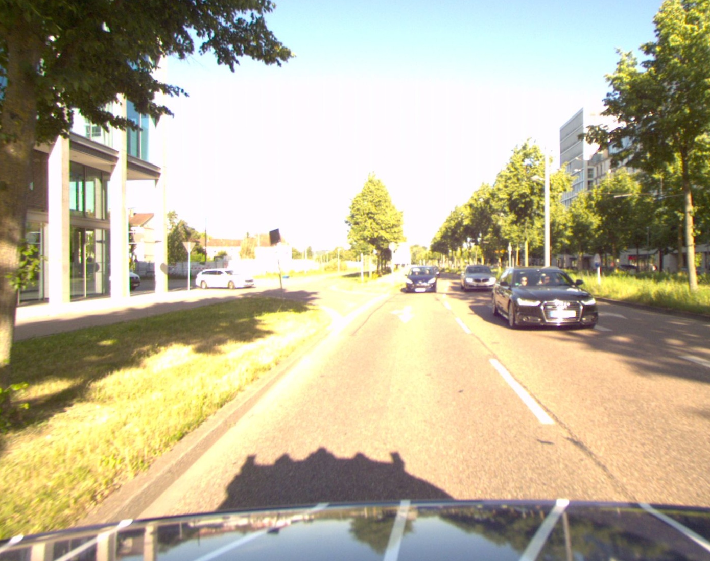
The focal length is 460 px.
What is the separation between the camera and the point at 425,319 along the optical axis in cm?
1404

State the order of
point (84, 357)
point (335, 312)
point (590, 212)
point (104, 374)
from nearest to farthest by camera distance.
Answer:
1. point (104, 374)
2. point (84, 357)
3. point (335, 312)
4. point (590, 212)

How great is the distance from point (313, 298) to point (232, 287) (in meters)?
12.2

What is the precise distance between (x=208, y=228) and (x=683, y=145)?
66367mm

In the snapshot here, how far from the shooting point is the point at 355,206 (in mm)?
42705

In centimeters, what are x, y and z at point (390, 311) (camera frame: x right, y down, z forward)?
(135, 109, 1630)

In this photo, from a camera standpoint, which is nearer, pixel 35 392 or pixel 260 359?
pixel 35 392

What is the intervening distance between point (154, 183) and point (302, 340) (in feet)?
75.2

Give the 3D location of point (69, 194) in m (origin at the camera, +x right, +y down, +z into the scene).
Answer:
(-12.00, -3.68, 21.31)

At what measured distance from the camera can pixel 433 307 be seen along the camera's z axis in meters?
18.0

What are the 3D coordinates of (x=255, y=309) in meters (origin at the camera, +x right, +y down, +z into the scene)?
(-3.35, 1.01, 16.86)

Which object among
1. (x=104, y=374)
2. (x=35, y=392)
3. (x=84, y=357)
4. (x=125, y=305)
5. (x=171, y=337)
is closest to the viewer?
(x=35, y=392)

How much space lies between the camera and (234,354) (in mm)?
8319

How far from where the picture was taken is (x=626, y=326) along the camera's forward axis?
459 inches

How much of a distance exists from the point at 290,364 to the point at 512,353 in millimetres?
4050

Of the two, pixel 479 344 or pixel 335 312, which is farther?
pixel 335 312

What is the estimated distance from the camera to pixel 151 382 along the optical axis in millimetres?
6894

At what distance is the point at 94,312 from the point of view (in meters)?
18.0

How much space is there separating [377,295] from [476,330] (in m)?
13.4

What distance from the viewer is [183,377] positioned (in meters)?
7.05

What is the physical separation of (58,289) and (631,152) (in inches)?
894

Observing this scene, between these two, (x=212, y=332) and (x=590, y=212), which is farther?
(x=590, y=212)

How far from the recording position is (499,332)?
1125cm
